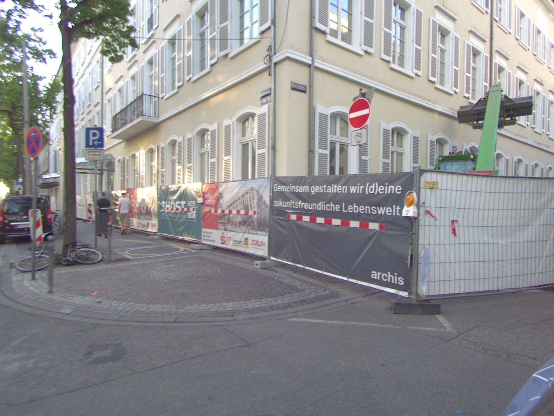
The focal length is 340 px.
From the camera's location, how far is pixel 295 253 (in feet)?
23.0

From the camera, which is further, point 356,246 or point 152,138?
point 152,138

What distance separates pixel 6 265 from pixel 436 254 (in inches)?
371

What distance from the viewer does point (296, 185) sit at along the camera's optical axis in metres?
7.06

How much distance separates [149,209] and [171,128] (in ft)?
10.7

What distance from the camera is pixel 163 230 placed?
1278cm

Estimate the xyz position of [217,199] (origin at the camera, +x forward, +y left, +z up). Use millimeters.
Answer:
(9798, 1709, 227)

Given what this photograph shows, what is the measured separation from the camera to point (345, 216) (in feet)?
19.9

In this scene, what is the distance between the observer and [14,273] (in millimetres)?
7085

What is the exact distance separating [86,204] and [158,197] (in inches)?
472

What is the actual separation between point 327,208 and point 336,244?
66 centimetres

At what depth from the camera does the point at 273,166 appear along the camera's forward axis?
8.52 metres

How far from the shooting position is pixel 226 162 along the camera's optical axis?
34.3 ft

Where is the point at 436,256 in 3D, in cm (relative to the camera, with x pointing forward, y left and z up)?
(513, -235, -68)

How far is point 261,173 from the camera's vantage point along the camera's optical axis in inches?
355

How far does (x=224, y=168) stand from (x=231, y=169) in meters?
0.40

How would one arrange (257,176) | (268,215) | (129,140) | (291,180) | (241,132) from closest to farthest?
(291,180) → (268,215) → (257,176) → (241,132) → (129,140)

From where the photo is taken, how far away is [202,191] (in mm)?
10472

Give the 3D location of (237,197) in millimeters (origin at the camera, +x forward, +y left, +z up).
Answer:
(8986, 1047, 278)

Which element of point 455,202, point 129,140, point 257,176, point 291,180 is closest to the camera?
point 455,202

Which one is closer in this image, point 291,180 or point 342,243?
point 342,243

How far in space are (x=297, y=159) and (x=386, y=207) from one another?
351 centimetres
